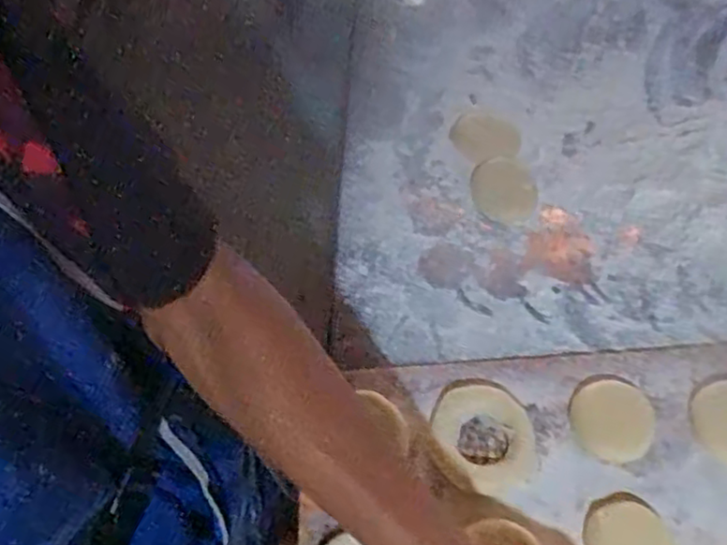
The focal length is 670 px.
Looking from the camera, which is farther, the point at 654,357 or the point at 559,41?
the point at 559,41

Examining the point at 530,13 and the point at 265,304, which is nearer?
the point at 265,304

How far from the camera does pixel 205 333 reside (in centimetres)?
38.0

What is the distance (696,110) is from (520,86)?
0.17m

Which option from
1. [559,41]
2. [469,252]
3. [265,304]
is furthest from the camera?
[559,41]

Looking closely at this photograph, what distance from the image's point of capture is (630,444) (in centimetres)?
49.3

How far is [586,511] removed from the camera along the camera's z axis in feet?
1.54

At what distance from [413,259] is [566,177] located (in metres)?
0.17

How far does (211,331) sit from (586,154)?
0.41 meters

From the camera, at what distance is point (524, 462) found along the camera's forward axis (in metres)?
0.49

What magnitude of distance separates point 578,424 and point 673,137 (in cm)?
29.3

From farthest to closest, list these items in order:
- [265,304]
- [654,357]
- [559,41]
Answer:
[559,41], [654,357], [265,304]

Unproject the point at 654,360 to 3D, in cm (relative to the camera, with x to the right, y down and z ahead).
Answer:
(22.8, 6.9, 52.5)

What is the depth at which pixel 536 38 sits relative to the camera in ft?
2.36

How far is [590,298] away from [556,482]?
0.16 metres

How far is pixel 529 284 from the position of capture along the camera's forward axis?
22.28 inches

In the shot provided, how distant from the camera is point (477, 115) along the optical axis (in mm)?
657

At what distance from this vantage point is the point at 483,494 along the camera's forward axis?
0.48 metres

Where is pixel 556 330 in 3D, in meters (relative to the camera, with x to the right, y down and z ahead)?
(0.157, 0.047, 0.548)

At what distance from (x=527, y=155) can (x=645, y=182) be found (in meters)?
0.11

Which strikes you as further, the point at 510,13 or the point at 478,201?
the point at 510,13

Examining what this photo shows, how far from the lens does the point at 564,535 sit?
0.46 metres

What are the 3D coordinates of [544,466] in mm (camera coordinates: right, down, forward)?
(133, 142, 490)
